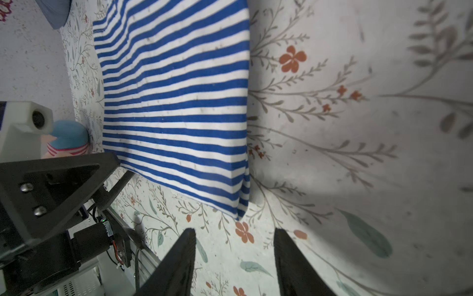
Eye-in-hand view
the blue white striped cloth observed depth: 13 cm
